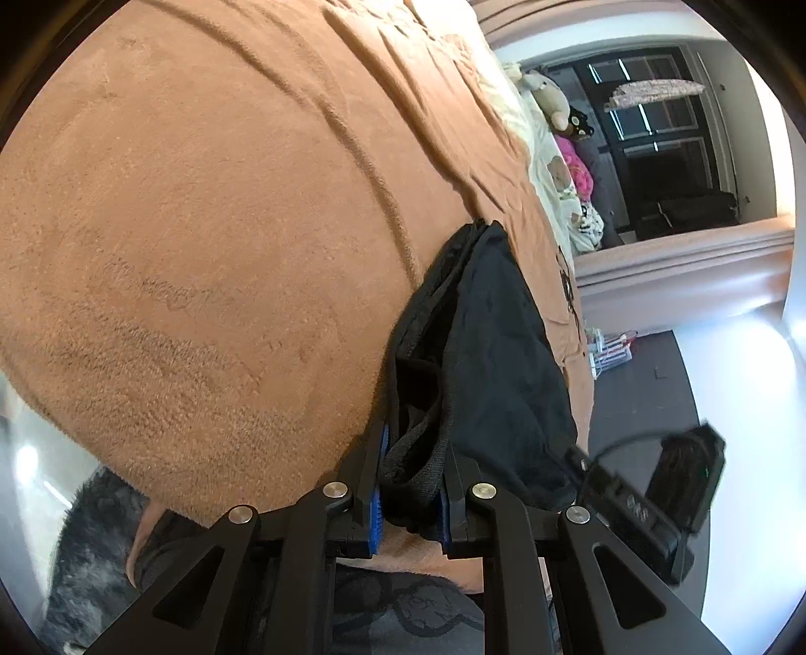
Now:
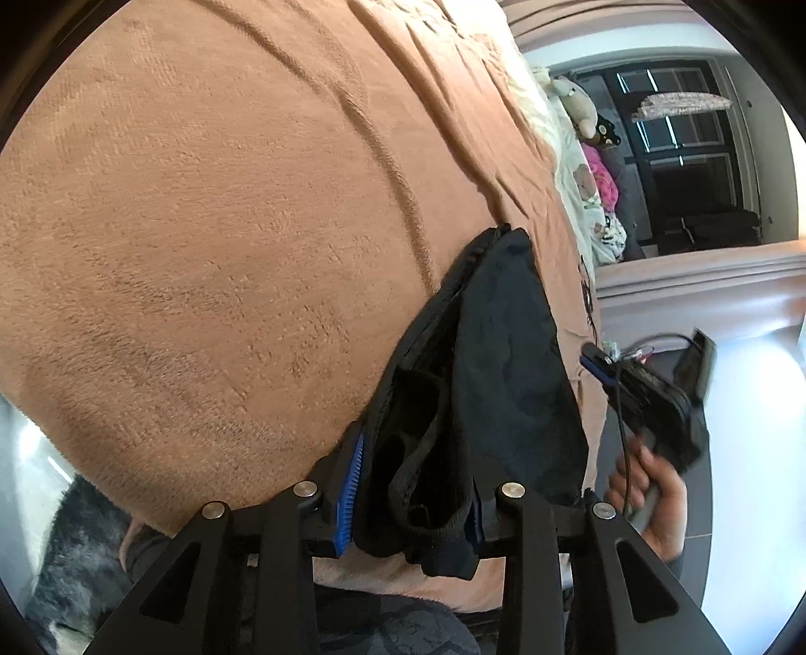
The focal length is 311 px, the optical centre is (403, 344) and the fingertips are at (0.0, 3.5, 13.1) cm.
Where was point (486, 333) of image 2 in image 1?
[474, 323]
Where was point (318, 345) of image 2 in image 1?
[319, 335]
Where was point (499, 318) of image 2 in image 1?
[485, 309]
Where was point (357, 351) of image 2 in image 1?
[354, 341]
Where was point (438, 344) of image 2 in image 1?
[425, 335]
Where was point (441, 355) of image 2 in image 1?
[426, 345]
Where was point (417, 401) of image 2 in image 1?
[415, 384]
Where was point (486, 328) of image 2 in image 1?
[474, 318]
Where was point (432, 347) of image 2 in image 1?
[421, 337]
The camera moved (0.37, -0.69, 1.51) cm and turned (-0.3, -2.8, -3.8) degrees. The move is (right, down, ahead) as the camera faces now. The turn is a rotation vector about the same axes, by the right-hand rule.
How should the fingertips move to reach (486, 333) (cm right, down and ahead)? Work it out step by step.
Same point in image 1: (474, 323)
Lens distortion: small
With the camera's turn undone = (474, 323) rotated by (0.3, 2.8, 3.8) degrees = (492, 326)
Disparity in y = 326 - 333 = -7 px, too small to triangulate
Estimated depth: about 19.5 cm
Right of the camera: about 5.4 cm
Down from the camera: about -0.7 cm
From the fingertips = (right, down, depth) - fingertips = (5.4, -0.7, 19.5) - (0.0, 3.5, 13.1) = (5.4, -4.2, 6.4) cm
Between the fingers? no
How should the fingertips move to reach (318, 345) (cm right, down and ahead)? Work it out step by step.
Same point in image 1: (319, 335)
Lens distortion: small
With the camera's turn undone = (319, 335) rotated by (0.3, 2.8, 3.8) degrees = (336, 329)
Disparity in x = 336 - 318 = 18 px
Pixels from centre = 336 - 403 = -67 px
Depth = (focal length * move right - pixels from centre * move ahead) / disparity = (311 * 0.37 - (-67) * 1.51) / 18 = (115.07 - (-101.17)) / 18 = 216.24 / 18 = 12.0 cm
Right of the camera = (x - centre x) * depth / focal length = (318 - 403) * 12.0 / 311 = -3.3 cm
Down from the camera = (y - centre y) * depth / focal length = (345 - 344) * 12.0 / 311 = 0.0 cm
From the fingertips = (right, down, depth) - fingertips = (-3.3, 0.0, 12.0) - (0.0, 3.5, 13.1) = (-3.3, -3.5, -1.1) cm
Between the fingers? no
